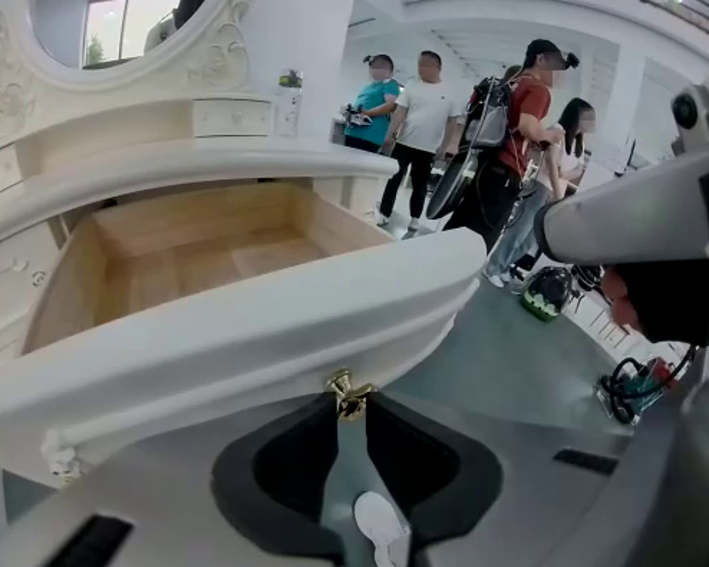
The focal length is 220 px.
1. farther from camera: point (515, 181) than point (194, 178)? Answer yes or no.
yes
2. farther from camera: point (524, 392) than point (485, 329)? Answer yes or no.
no
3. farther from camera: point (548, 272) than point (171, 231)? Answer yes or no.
yes
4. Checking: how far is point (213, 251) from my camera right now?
~0.262 m
